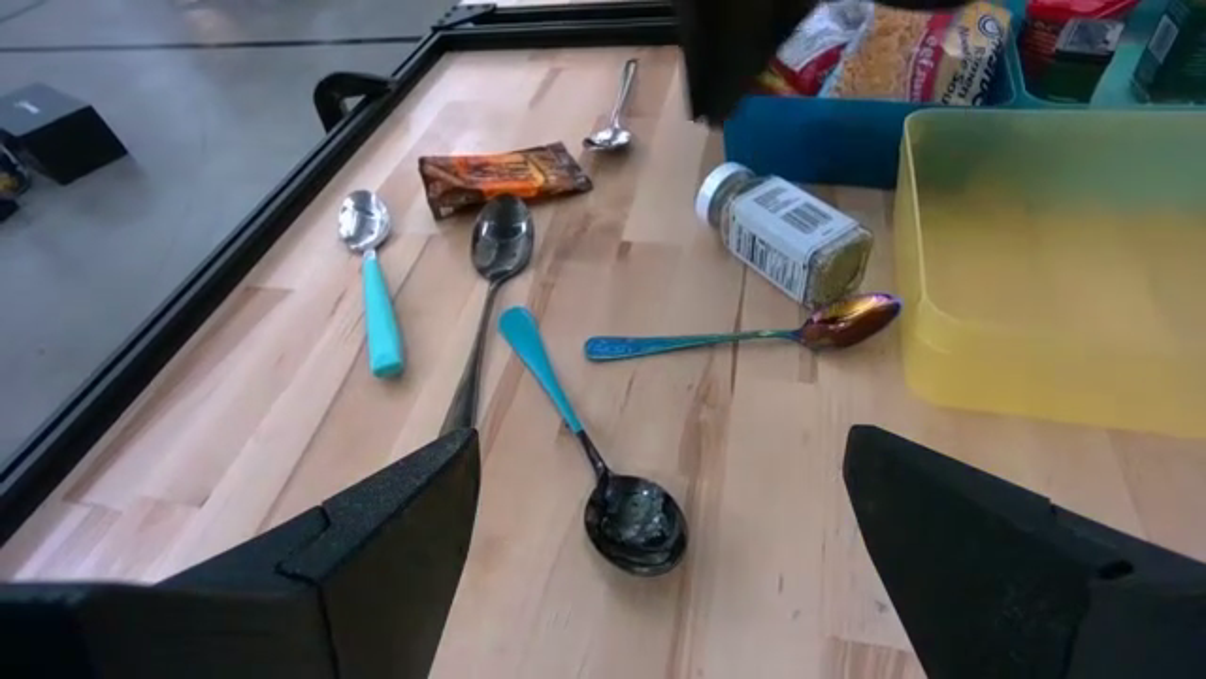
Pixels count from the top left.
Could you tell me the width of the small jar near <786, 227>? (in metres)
0.055 metres

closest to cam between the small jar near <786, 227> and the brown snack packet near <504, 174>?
The small jar

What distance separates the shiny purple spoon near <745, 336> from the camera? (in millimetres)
349 millimetres

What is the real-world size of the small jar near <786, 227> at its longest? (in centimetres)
11.1 centimetres

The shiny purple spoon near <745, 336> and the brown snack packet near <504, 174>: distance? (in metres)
0.237 metres

